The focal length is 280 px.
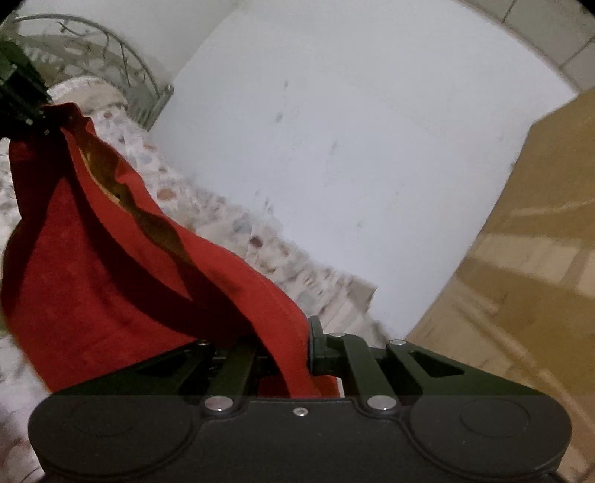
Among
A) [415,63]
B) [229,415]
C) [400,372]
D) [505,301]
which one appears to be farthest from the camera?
[415,63]

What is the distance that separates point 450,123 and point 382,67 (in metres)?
0.54

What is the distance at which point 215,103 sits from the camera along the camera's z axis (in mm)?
1603

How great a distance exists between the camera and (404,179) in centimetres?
143.7

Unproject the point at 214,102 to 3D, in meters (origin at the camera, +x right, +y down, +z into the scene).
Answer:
(-0.584, -1.035, 1.605)

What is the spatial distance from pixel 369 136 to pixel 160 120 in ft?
4.88

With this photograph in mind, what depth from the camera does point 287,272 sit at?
0.79 metres

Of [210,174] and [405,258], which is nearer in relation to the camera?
[405,258]

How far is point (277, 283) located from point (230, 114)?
1370mm

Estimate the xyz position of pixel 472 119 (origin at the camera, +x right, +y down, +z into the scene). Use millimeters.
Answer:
(1046, -836, 1313)

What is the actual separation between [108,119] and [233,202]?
0.93 m

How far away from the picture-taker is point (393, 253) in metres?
1.48

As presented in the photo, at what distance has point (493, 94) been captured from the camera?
1.25m

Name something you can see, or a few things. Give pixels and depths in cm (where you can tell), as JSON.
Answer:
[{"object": "metal headboard", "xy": [112, 63], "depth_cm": 106.9}, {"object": "red garment", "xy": [97, 282]}]

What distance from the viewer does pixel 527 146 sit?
1170 mm

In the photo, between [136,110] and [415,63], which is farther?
[136,110]

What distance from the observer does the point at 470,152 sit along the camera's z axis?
1340mm

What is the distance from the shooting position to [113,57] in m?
1.05
